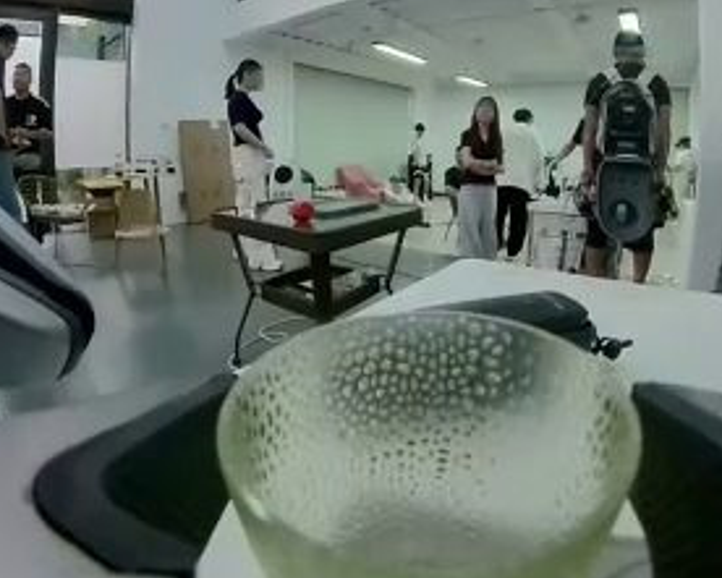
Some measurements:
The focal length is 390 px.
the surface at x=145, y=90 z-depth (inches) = 168
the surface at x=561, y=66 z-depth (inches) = 189
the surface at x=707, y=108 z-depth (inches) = 66
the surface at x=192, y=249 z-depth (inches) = 148
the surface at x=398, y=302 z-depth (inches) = 16
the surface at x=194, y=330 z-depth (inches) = 83
